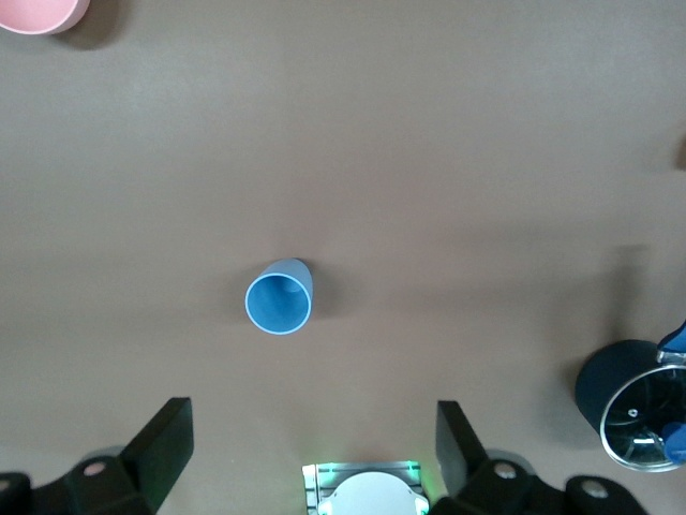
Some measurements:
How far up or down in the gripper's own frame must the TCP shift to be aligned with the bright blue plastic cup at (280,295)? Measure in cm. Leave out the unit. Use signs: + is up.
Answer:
-3.9
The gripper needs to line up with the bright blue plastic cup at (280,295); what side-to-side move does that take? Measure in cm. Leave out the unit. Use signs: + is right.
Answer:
-7.6
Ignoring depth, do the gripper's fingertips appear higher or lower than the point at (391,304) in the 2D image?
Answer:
lower
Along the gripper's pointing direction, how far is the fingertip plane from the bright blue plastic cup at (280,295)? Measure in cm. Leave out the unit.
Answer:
41.2
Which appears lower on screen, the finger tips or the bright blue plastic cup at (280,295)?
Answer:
the finger tips
